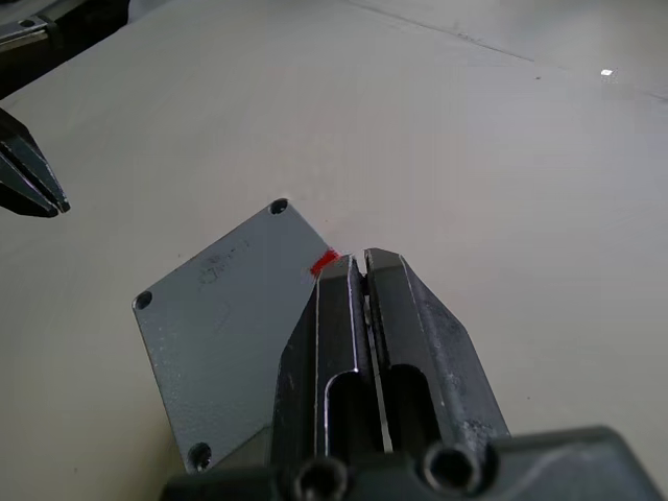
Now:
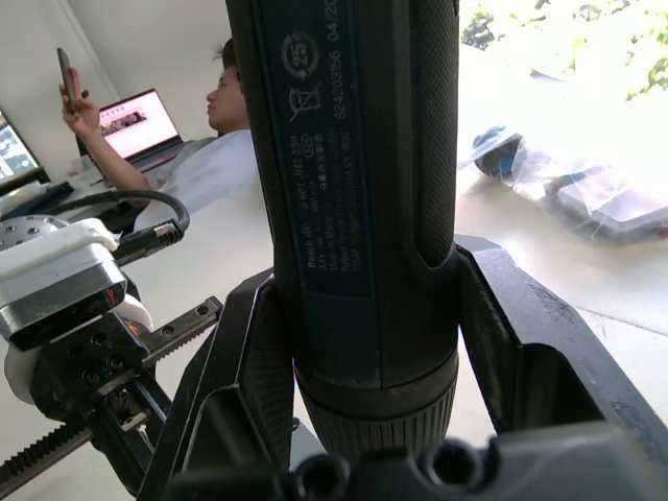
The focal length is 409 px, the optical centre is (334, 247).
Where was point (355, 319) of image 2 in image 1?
moved
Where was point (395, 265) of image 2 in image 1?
moved
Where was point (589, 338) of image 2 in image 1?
on the gripper
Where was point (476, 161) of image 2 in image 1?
out of view
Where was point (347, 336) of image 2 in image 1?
moved
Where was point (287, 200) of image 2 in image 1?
moved
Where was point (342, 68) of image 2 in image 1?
moved
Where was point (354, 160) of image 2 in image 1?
moved
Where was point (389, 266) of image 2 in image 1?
moved
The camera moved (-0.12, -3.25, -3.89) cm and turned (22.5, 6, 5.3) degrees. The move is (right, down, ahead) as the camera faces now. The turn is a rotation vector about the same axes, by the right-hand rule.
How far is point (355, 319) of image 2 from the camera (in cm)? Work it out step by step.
In image 1: it moved, so can't triangulate
Depth ~ 7.2 cm
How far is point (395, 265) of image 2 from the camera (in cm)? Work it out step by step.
In image 1: it moved, so can't triangulate
Depth ~ 6.8 cm
